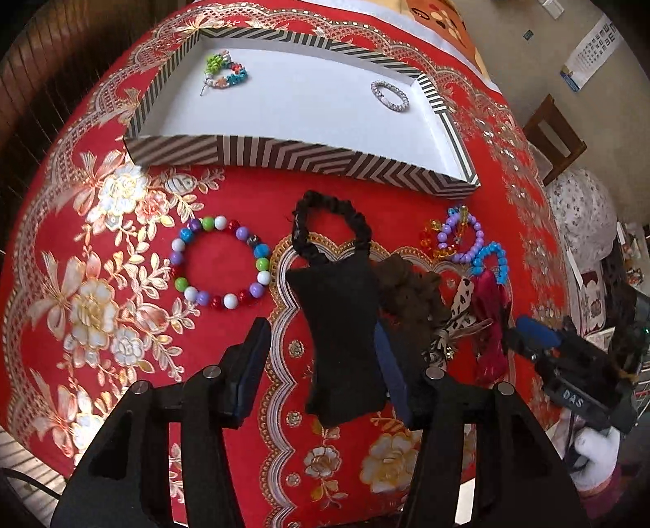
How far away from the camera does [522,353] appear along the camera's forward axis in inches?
6.61

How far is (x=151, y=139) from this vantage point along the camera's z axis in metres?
0.13

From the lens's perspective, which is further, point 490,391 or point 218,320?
point 218,320

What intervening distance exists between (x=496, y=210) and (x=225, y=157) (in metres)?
0.33

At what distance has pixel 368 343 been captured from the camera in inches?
6.01

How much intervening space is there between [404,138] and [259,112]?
16.4 cm

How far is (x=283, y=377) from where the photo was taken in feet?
0.51

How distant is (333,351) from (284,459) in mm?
90

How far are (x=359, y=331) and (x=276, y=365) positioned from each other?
59mm

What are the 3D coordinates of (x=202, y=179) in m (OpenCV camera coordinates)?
(-0.097, -0.067, 0.176)

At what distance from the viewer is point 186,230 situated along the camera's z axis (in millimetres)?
154

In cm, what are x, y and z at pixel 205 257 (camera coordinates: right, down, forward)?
(-8.2, -0.5, 16.1)

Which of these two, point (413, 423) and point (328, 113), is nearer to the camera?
point (413, 423)

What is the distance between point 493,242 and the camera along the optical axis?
0.812 feet

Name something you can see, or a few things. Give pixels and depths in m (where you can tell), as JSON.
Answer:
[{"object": "silver ring bracelet", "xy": [390, 95]}, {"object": "striped tray", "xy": [283, 151], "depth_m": 0.171}, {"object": "black bow hair tie", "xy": [341, 312]}, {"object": "wooden chair", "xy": [554, 136]}, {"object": "multicolour bead bracelet", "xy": [220, 264]}]

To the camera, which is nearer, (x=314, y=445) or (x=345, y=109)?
(x=314, y=445)

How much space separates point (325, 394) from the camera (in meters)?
0.15

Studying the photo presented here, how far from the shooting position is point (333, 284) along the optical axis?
0.507ft
